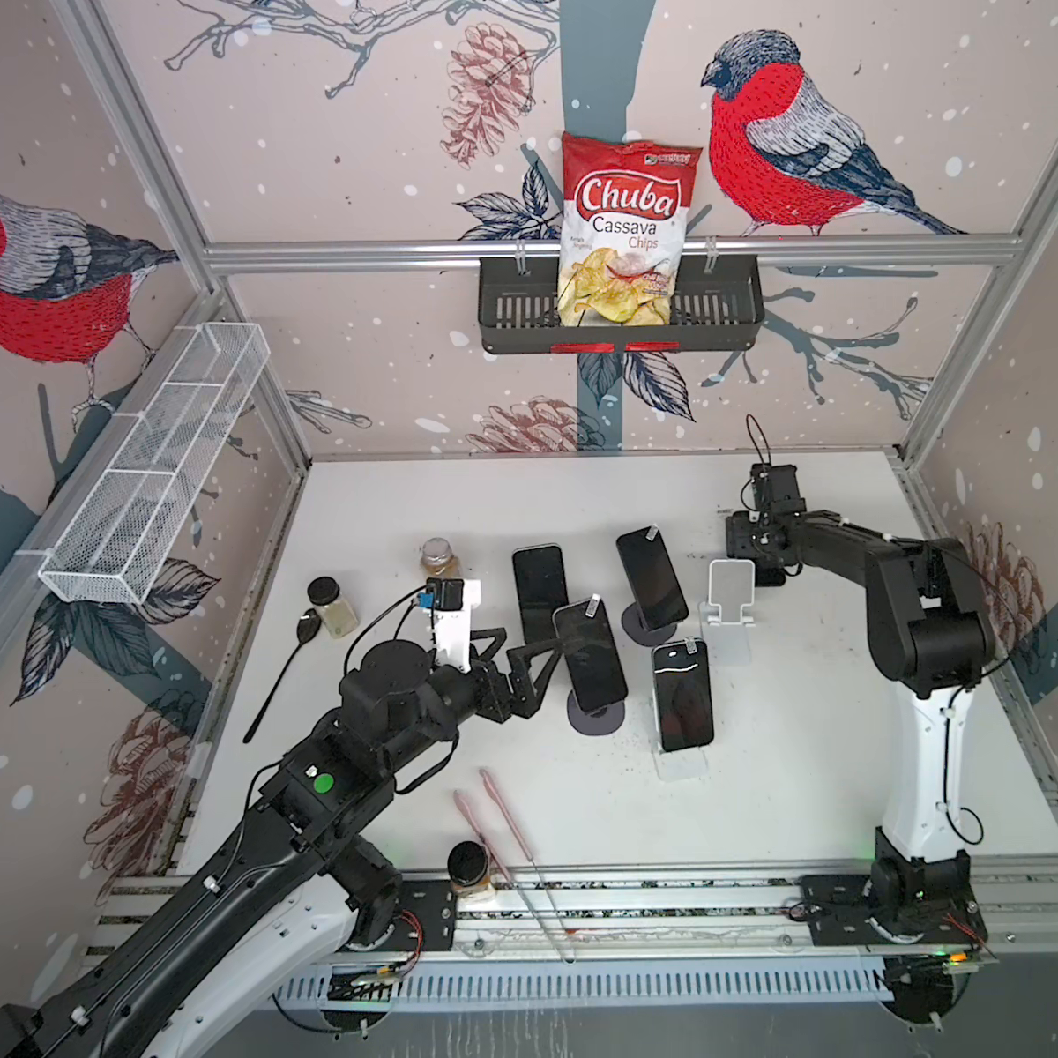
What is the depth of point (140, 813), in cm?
82.4
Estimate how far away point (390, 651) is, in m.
0.549
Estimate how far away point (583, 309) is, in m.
0.893
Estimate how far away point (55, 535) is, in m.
0.658
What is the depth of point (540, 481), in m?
1.252
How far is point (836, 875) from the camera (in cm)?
76.6
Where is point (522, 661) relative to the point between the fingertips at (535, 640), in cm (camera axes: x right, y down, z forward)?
-0.7, -0.1, -10.1
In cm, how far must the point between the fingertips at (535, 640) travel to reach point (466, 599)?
11.4
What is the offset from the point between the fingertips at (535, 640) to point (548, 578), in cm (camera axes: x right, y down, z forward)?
0.8, -4.9, 18.3
